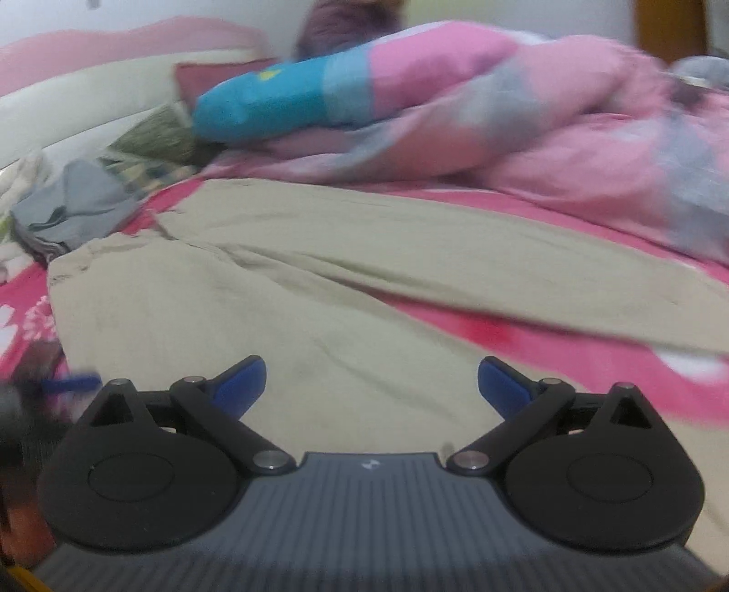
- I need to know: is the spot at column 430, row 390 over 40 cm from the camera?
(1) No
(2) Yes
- (1) No
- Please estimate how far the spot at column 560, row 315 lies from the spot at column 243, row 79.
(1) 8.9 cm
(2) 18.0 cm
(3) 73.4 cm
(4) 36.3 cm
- (3) 73.4 cm
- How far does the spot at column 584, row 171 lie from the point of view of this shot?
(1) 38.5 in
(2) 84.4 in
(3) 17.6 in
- (3) 17.6 in
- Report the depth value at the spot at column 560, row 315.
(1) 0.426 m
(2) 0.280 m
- (2) 0.280 m
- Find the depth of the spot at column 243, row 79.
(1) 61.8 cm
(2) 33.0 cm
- (1) 61.8 cm
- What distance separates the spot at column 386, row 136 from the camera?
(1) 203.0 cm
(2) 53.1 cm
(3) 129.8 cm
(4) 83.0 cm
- (2) 53.1 cm
